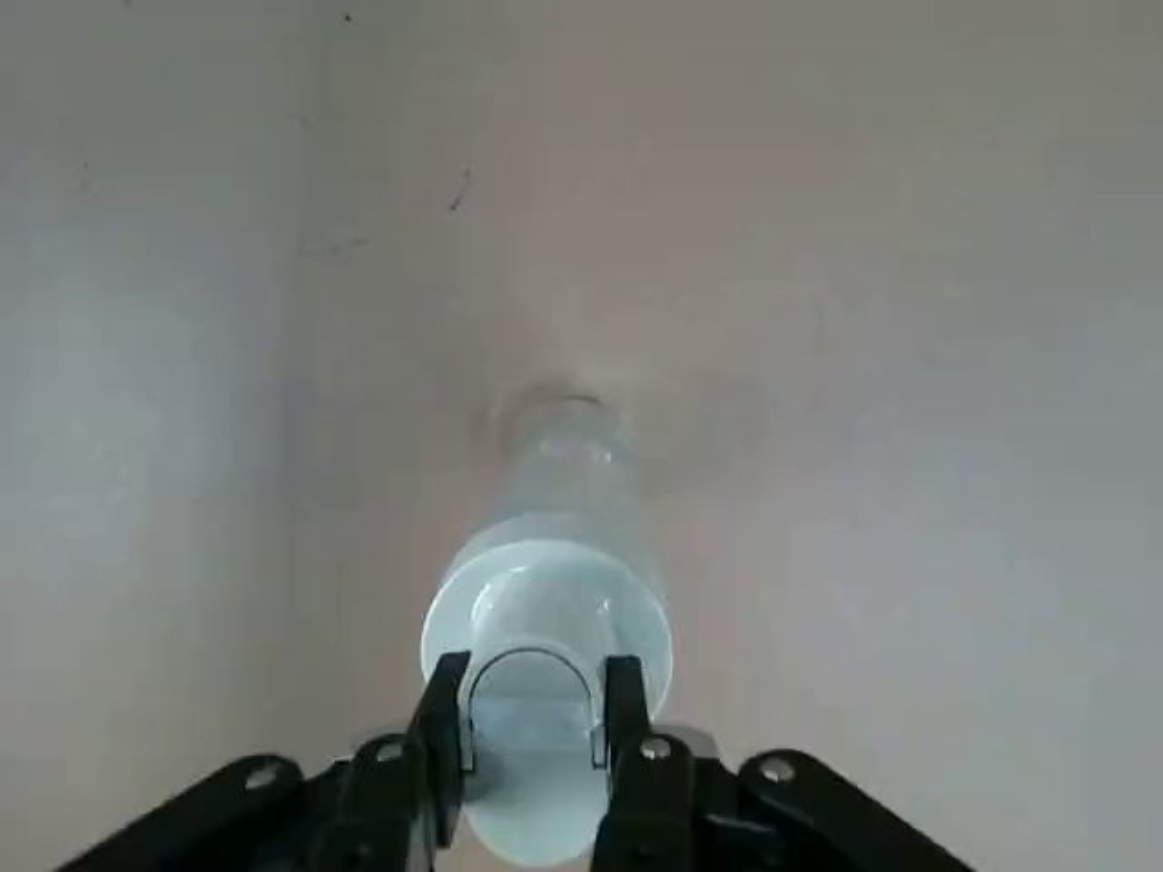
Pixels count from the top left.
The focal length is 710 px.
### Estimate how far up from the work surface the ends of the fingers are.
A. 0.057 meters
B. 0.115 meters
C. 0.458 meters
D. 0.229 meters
D

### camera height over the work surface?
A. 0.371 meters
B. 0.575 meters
A

